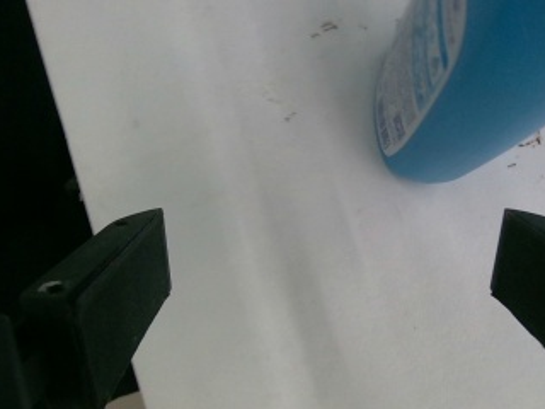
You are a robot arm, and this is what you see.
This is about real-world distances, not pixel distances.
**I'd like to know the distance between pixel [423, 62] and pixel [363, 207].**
around 8.7 cm

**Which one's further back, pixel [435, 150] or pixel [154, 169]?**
pixel [154, 169]

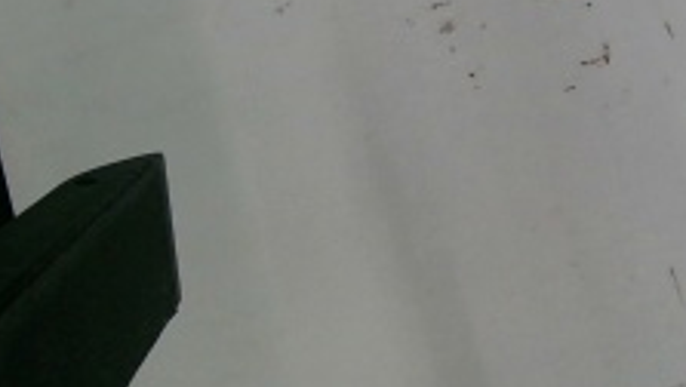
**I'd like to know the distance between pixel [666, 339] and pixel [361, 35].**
around 17.3 cm

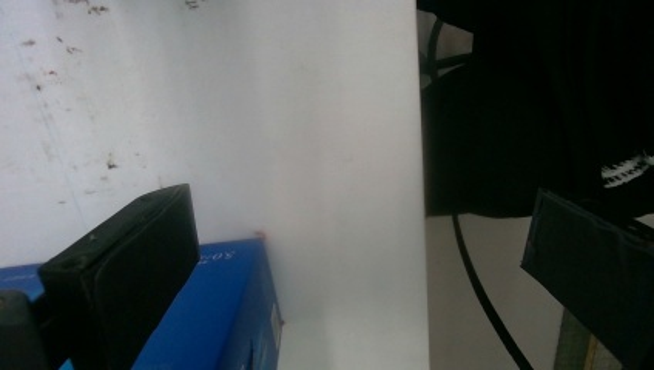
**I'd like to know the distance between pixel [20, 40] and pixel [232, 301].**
around 24.7 cm

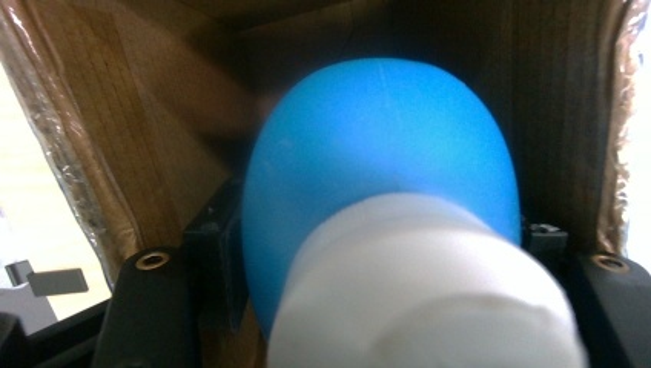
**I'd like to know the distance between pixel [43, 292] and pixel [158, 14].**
around 30.4 cm

